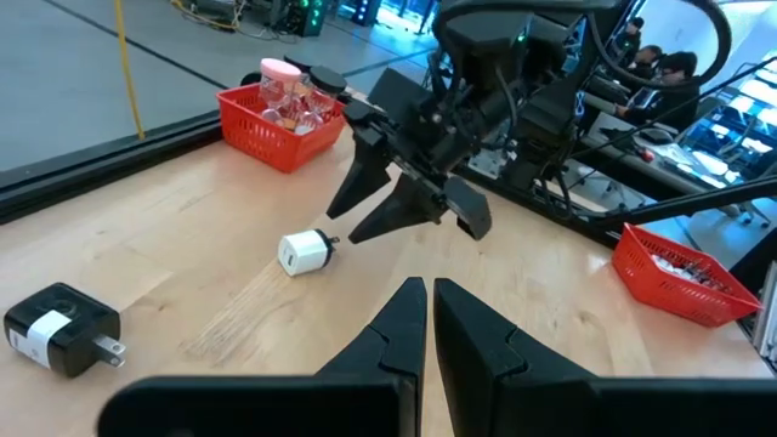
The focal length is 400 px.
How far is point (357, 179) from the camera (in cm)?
35.7
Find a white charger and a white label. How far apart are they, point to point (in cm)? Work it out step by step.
White charger: pixel (306, 248), depth ≈ 31.9 cm
White label: pixel (30, 345), depth ≈ 19.7 cm
Gap in the image plane ≈ 12.0 cm
Depth gap = 31.9 − 19.7 = 12.2 cm
Distance = √(gap in the image plane² + depth gap²) = √(12.0² + 12.2²) = 17.1 cm
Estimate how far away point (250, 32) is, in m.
3.83
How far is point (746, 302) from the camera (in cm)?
47.8
